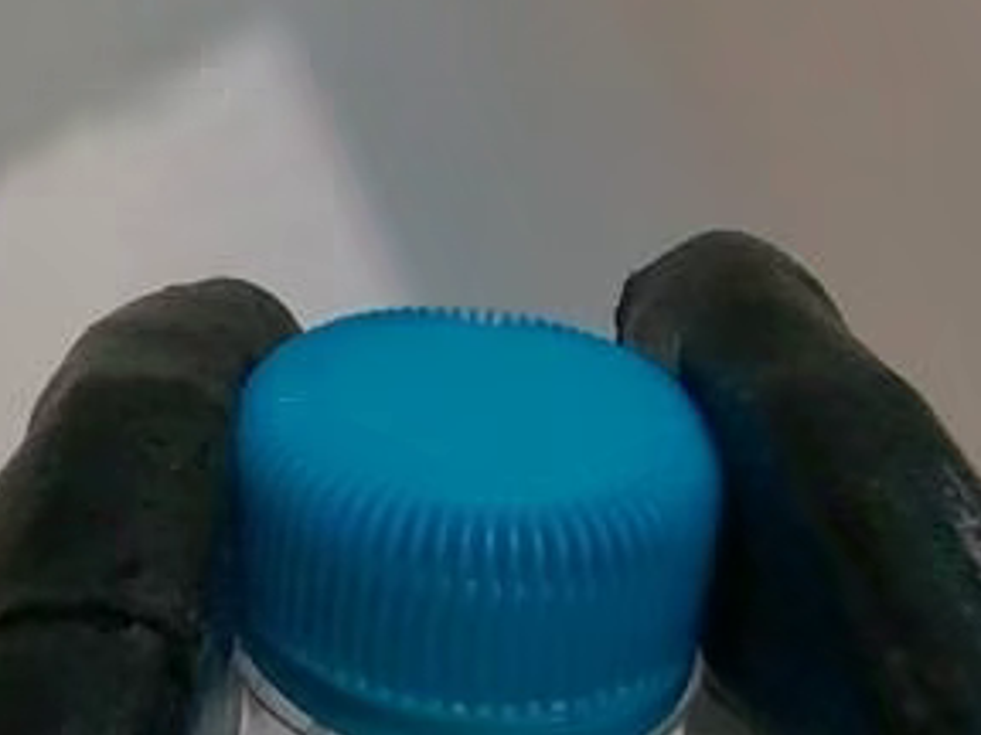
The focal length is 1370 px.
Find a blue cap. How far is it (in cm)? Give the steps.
Location: (481, 491)
Opposite edges: (243, 542), (710, 542)
Apparent size = 710 - 243 = 467 px
Real size: about 2.5 cm
Depth = focal length * real size / apparent size = 1370 * 2.5 / 467 = 7.3 cm
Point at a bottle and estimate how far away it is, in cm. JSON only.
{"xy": [488, 559], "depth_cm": 6.9}
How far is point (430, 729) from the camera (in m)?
0.072
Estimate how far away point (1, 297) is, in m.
0.234
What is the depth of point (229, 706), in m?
0.072
